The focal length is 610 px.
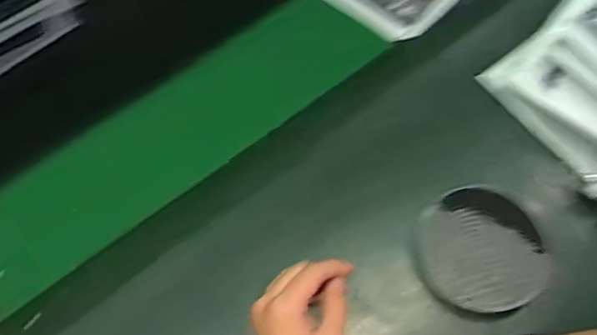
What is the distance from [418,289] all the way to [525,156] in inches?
7.11

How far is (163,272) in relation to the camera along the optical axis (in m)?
0.598

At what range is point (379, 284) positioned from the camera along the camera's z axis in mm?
536

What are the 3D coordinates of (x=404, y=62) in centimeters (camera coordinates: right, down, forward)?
(11.1, -10.9, 63.5)

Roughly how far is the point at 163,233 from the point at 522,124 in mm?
372

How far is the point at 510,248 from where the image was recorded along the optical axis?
21.24 inches

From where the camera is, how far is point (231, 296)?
60.6cm

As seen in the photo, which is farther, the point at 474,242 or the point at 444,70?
the point at 444,70

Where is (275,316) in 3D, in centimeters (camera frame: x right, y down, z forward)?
(-1.8, 11.4, 46.5)

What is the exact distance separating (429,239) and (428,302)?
0.055 m

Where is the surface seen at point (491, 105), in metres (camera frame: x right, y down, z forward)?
(0.196, -0.063, 0.619)

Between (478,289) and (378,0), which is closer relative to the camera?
(478,289)

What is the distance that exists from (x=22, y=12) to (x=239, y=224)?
1.037ft

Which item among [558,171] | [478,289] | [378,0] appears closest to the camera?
[478,289]

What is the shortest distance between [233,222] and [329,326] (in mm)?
174

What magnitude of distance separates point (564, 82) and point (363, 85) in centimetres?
19.4

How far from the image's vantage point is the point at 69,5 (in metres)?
0.658

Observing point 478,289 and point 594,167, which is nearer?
point 478,289

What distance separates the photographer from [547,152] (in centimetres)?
59.7

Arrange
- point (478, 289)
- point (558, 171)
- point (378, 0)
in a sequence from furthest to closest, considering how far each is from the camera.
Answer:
point (378, 0)
point (558, 171)
point (478, 289)

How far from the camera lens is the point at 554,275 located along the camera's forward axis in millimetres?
528

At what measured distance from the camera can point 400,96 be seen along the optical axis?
63.0 centimetres

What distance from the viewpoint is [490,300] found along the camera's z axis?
0.515 meters
